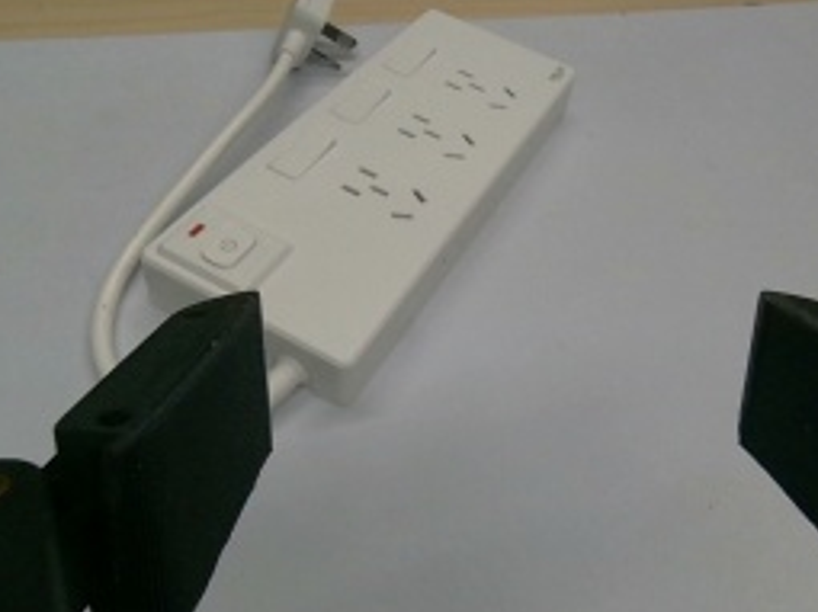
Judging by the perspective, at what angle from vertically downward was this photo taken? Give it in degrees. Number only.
39

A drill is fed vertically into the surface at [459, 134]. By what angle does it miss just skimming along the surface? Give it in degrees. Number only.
89

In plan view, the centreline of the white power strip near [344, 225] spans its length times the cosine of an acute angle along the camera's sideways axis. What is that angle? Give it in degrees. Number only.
60

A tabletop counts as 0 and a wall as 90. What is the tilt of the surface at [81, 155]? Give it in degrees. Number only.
0

